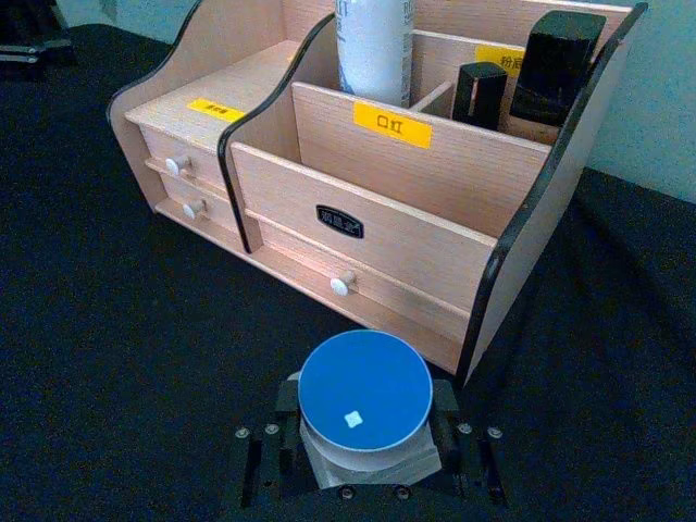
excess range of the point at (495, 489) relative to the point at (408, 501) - 21mm.
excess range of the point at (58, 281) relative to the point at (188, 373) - 58mm.
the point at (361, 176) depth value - 276mm.
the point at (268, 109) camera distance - 258mm.
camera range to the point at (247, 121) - 249mm.
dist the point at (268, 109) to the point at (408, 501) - 225mm.
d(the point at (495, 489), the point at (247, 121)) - 219mm.
